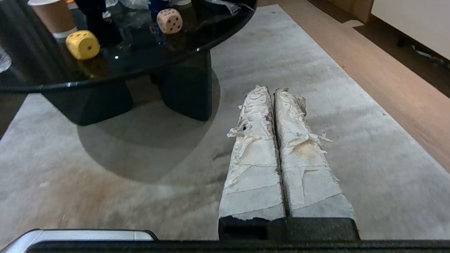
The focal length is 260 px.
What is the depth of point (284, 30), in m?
1.619
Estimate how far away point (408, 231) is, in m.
0.696
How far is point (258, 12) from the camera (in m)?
1.824
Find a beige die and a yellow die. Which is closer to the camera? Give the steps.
Beige die: pixel (170, 22), depth ≈ 65.6 cm
Yellow die: pixel (82, 44), depth ≈ 57.2 cm
Depths: 57.2 < 65.6
Closer to the camera: yellow die
